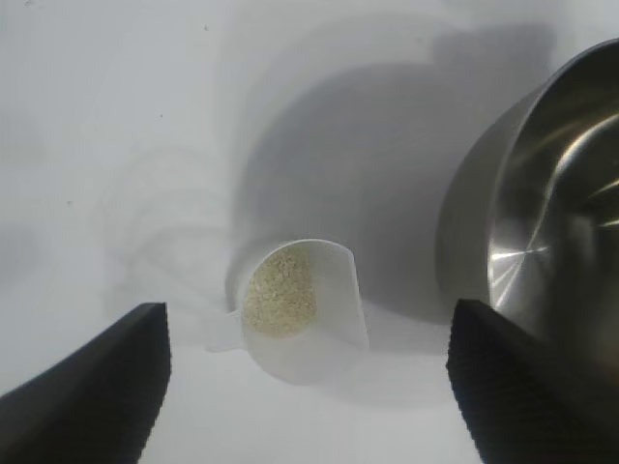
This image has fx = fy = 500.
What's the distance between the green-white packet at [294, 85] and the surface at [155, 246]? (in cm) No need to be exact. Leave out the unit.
Not visible

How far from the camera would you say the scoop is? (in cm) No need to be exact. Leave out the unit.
33

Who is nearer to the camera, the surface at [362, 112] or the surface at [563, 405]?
surface at [563, 405]

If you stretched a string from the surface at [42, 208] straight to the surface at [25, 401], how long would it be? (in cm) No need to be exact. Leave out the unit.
24

